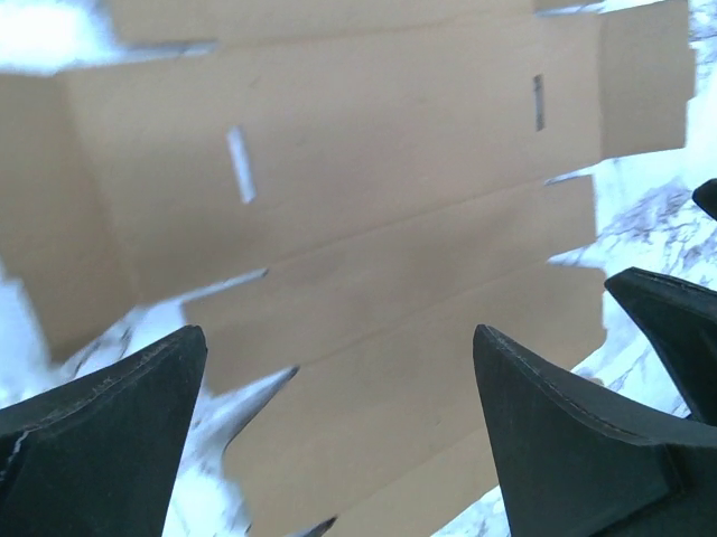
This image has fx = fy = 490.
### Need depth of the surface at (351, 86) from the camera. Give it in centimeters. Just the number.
21.9

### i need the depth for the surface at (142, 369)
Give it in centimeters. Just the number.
10.6

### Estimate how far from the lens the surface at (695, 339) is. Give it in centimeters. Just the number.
17.5

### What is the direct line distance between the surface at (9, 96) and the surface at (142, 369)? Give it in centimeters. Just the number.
11.8

